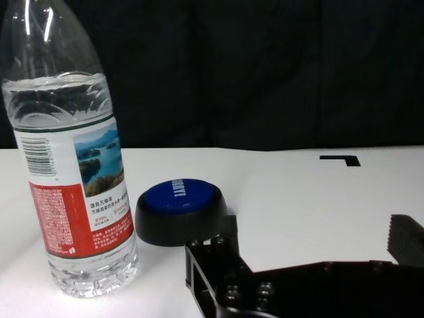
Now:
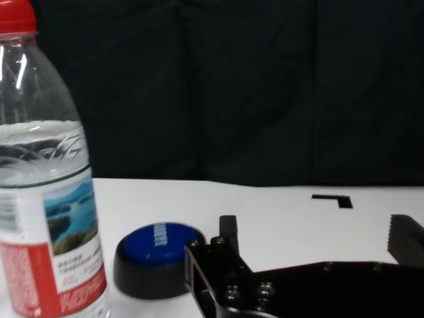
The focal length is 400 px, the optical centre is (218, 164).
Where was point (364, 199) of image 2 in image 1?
[370, 159]
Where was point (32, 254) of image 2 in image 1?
[65, 195]
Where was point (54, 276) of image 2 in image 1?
[87, 216]
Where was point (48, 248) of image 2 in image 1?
[81, 189]
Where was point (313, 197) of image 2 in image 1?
[320, 158]
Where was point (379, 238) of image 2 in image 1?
[386, 189]
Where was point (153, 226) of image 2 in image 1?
[171, 182]
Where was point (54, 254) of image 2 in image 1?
[87, 195]
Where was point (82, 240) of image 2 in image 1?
[111, 183]
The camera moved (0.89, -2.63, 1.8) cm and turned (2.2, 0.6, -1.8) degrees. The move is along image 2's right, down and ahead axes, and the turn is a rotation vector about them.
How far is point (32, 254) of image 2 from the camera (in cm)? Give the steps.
Same point in image 1: (65, 195)
Lens distortion: small
Corrected for the turn = (65, 195) rotated by (-2.2, -0.6, 1.8) degrees = (58, 206)
Disparity in y = 206 - 254 = -48 px
Pixels from centre = 206 - 164 = 42 px
Depth = (focal length * move down - pixels from centre * move ahead) / disparity = (400 * (-2.63) - 42 * 1.8) / (-48) = (-1052 - 75.6) / (-48) = -1127.6 / (-48) = 23.5 cm
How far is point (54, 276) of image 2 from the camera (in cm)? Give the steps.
Same point in image 1: (87, 216)
Lens distortion: small
Corrected for the turn = (87, 216) rotated by (-2.2, -0.6, 1.8) degrees = (80, 228)
Disparity in y = 228 - 276 = -48 px
Pixels from centre = 228 - 164 = 64 px
Depth = (focal length * move down - pixels from centre * move ahead) / disparity = (400 * (-2.63) - 64 * 1.8) / (-48) = (-1052 - 115.2) / (-48) = -1167.2 / (-48) = 24.3 cm
